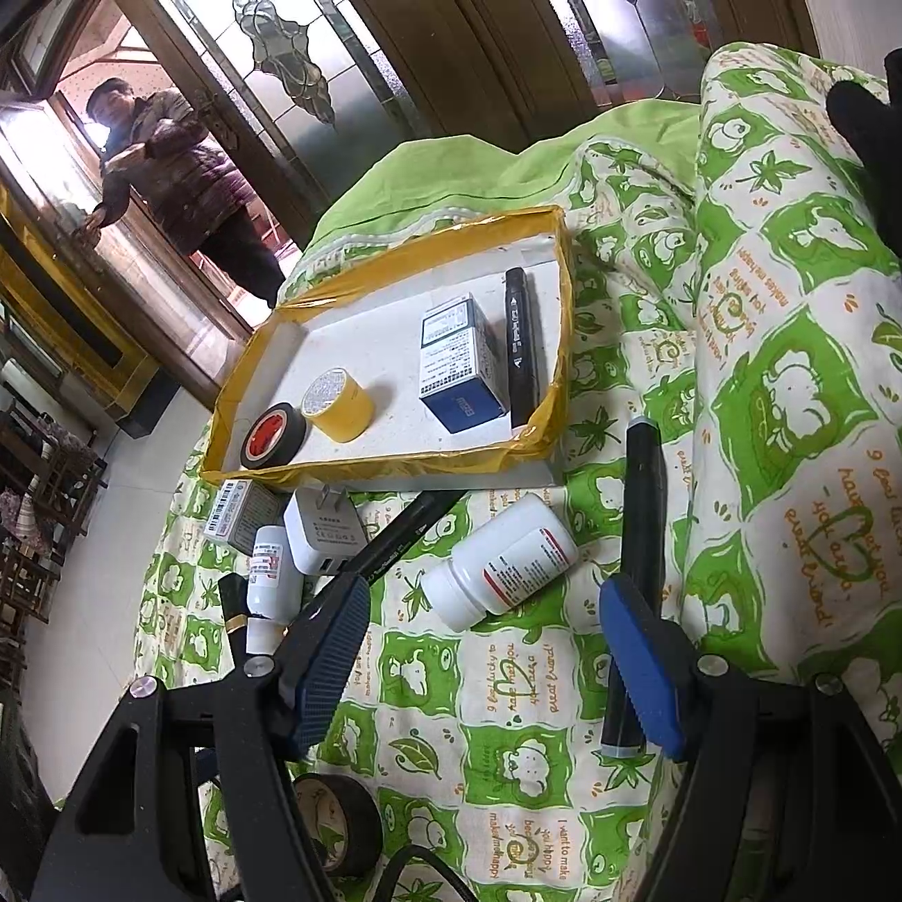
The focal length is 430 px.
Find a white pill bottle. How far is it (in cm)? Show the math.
Location: (507, 556)
Edges: (432, 611), (563, 521)
Apparent size = √((563 − 432)² + (611 − 521)²) = 159 px
Actual size ≈ 6.3 cm
Distance = focal length × actual size ÷ apparent size = 430 × 6.3 ÷ 159 = 17.0 cm
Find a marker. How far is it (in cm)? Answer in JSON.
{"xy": [521, 347], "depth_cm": 22.8}
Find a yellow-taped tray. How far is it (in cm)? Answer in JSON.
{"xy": [556, 417], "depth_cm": 17.5}
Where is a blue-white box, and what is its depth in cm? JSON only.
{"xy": [458, 368], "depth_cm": 21.0}
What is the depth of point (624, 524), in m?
0.173
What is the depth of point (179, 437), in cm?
176.4
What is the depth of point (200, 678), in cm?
21.8
